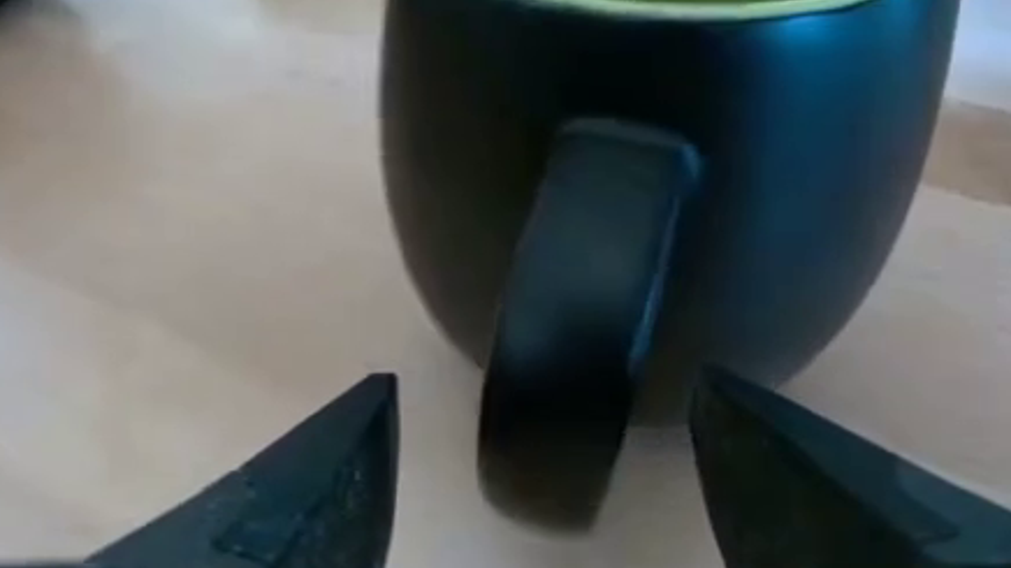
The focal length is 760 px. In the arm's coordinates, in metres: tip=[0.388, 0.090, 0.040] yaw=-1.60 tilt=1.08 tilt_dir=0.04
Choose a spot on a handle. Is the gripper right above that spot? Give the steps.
Handle: pixel (587, 272)
Where the gripper would land: (551, 404)
Offset right in the picture ≈ 0.006 m
Offset up in the picture ≈ 0.002 m
Picture right, in the arm's axes = (cos(yaw), sin(yaw)) = (cos(-1.60), sin(-1.60)) = (-0.029, -1.000)
Picture up, in the arm's axes = (-sin(yaw), cos(yaw)) = (1.000, -0.029)
Move = offset right × picture right + offset up × picture up = 0.006 × (-0.029, -1.000) + 0.002 × (1.000, -0.029) = (0.002, -0.006) m
Goal = tip + move = (0.388, 0.090) + (0.002, -0.006) = (0.390, 0.084) m
Distance to move = √(0.002² + (-0.006)²) = 0.006 m
Lined up (within 0.02 m)? 0.006 < 0.02, so yes
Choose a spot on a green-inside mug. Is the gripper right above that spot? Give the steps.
Green-inside mug: pixel (671, 19)
Where the gripper would land: (551, 404)
Offset right in the picture ≈ 0.019 m
Offset up in the picture ≈ 0.027 m
Picture right, in the arm's axes = (cos(yaw), sin(yaw)) = (cos(-1.60), sin(-1.60)) = (-0.029, -1.000)
Picture up, in the arm's axes = (-sin(yaw), cos(yaw)) = (1.000, -0.029)
Move = offset right × picture right + offset up × picture up = 0.019 × (-0.029, -1.000) + 0.027 × (1.000, -0.029) = (0.026, -0.020) m
Goal = tip + move = (0.388, 0.090) + (0.026, -0.020) = (0.414, 0.070) m
Distance to move = √(0.026² + (-0.020)²) = 0.033 m
Lined up (within 0.02 m)? 0.033 ≥ 0.02, so no
